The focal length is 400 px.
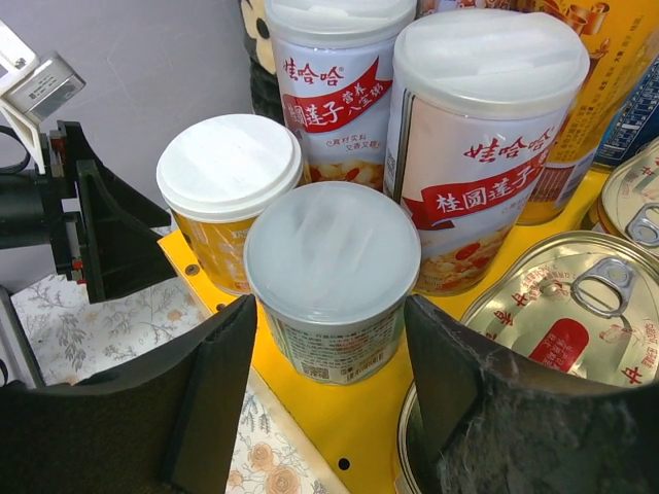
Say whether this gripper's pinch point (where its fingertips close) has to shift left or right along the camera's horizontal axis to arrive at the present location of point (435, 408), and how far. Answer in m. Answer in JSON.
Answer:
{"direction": "right", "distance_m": 0.028}

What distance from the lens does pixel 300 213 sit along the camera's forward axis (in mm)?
162

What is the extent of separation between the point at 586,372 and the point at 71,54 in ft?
2.218

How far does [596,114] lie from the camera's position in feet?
0.592

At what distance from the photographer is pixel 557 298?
17.1 cm

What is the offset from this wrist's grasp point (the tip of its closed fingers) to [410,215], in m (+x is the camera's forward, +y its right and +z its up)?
(0.029, 0.035, 0.035)

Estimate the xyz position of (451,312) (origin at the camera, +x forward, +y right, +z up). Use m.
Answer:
(0.213, 0.063, -0.032)

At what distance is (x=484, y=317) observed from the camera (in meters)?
0.166

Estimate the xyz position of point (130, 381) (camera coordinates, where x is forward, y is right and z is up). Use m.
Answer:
(0.071, -0.036, -0.023)

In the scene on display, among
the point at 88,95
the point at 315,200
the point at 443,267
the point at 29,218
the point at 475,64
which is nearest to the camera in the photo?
the point at 475,64

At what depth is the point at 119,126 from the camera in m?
0.644

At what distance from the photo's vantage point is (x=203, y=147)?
185 millimetres

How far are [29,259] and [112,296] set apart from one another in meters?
0.520

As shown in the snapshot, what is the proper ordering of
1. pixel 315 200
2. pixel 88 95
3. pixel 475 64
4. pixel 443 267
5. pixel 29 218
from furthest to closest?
pixel 88 95, pixel 29 218, pixel 443 267, pixel 315 200, pixel 475 64

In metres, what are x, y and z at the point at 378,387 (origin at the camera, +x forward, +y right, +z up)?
(0.190, 0.021, -0.064)

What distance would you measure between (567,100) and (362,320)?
0.099m

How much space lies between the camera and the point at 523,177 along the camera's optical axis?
0.502 ft

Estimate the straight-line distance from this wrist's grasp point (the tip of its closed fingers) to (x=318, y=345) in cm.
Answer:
1.7

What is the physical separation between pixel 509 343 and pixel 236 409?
0.107m

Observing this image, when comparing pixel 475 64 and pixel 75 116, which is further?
pixel 75 116

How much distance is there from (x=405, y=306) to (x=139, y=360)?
9.5 centimetres

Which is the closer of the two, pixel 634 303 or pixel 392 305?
pixel 392 305

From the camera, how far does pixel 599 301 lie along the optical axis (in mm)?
168

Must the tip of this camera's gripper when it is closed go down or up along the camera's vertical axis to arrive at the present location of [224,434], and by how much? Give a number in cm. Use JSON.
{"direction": "down", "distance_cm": 3.1}

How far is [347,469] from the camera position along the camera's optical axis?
0.170 m

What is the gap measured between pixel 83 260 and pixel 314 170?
0.177 m
